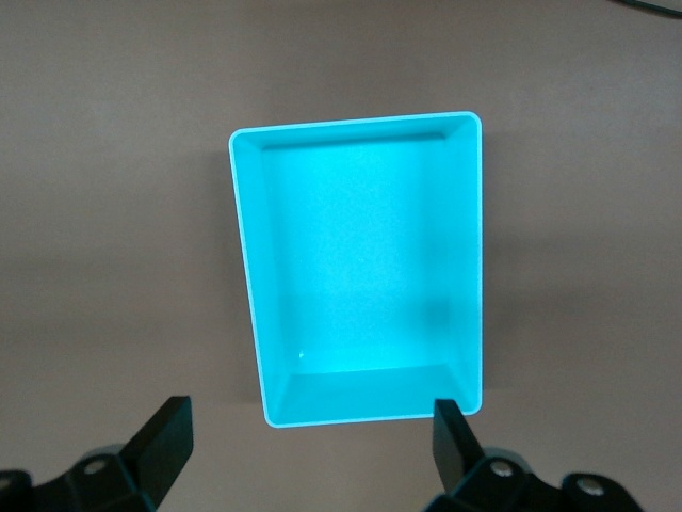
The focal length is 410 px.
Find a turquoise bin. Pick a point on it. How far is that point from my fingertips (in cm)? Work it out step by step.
Where the fingertips would meet: at (316, 407), depth: about 16.4 cm
Turquoise bin: at (358, 210), depth: about 44.3 cm
Ahead = object depth - fingertip depth = 44.3 - 16.4 = 27.9 cm
Right of the fingertips: about 2.7 cm
Down from the fingertips: about -11.0 cm
Total distance = sqrt(ahead^2 + right^2 + down^2) = sqrt(27.9^2 + 2.7^2 + (-11.0)^2) = 30.1 cm
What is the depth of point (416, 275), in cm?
45.7
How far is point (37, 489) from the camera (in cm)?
10.5
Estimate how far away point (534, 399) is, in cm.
48.8
